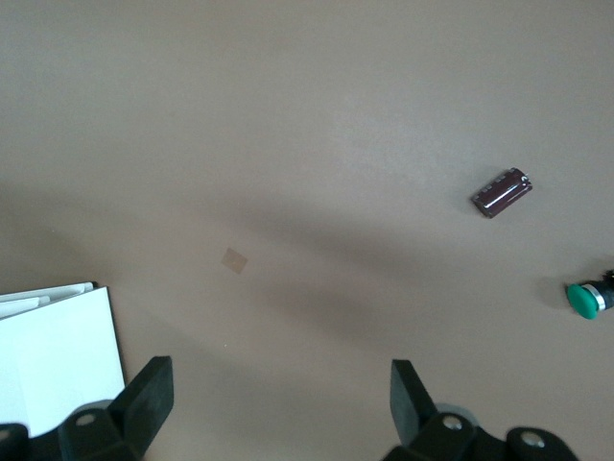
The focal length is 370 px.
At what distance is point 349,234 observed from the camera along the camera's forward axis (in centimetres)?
44.3

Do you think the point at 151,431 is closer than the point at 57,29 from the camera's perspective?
Yes

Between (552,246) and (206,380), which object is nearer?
(552,246)

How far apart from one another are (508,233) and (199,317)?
39.4cm

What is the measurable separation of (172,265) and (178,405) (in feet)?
0.658

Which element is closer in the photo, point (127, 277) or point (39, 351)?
point (39, 351)

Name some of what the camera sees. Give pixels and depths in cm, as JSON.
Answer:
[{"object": "dark cylinder", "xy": [501, 193], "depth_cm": 38.0}]

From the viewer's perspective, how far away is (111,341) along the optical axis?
50.7cm

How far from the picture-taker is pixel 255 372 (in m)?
0.488

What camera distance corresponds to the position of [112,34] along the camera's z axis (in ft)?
1.546

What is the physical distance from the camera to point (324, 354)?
467 millimetres

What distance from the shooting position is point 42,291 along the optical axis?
1.661ft

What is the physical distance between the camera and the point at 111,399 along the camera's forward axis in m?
0.494

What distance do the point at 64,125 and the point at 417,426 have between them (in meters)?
0.570

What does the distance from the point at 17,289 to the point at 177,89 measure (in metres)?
0.385

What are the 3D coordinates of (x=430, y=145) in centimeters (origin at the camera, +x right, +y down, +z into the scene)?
(13.5, -9.7, 41.4)

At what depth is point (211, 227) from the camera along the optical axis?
475 mm

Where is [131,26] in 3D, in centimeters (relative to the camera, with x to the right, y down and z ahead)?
(-22.5, -26.0, 46.5)
